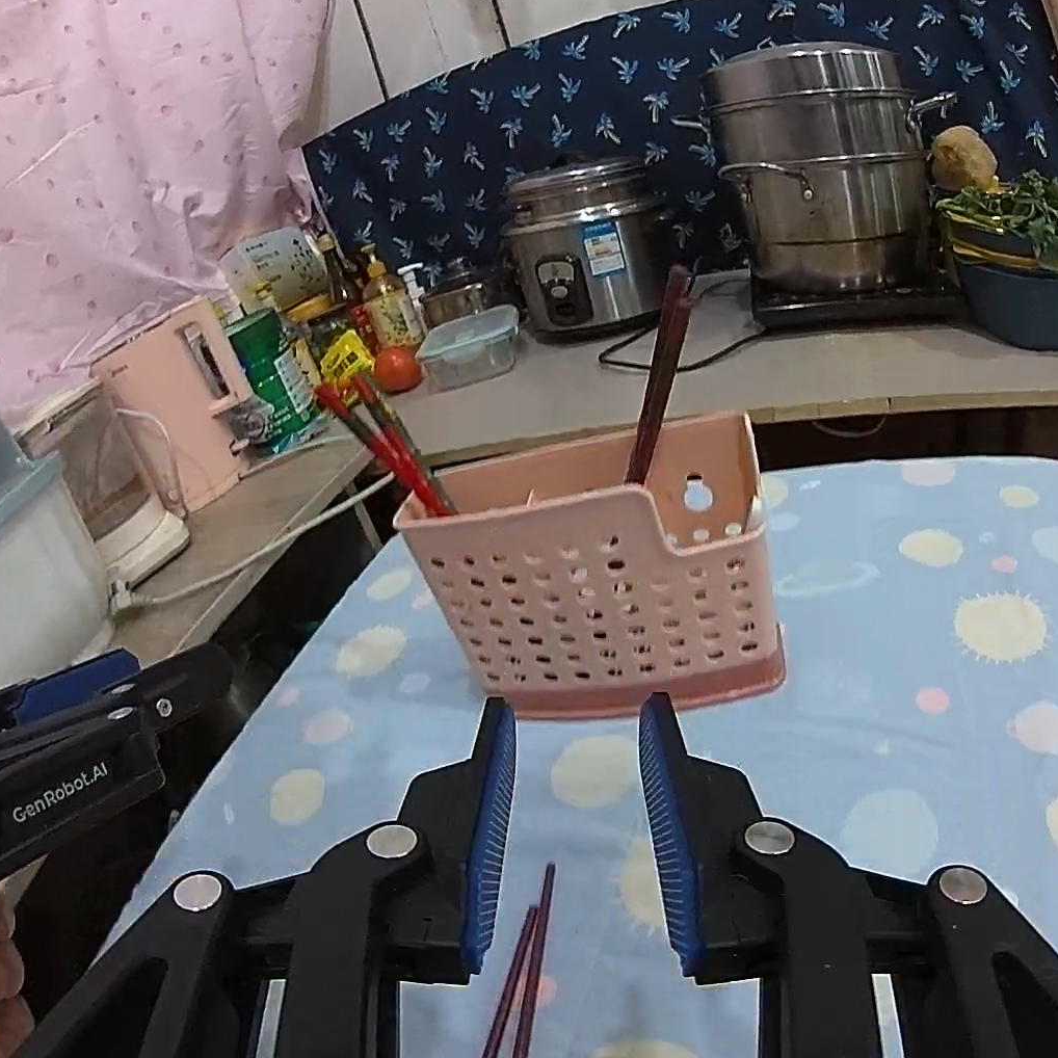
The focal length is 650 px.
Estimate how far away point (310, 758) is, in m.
0.405
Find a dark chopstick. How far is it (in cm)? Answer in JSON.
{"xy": [527, 932], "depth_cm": 26.6}
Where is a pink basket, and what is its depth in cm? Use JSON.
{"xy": [584, 594], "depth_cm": 32.7}
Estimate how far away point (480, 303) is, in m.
1.050
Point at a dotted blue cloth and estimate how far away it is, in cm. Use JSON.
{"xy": [1000, 693], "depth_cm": 28.9}
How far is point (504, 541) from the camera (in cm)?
31.3
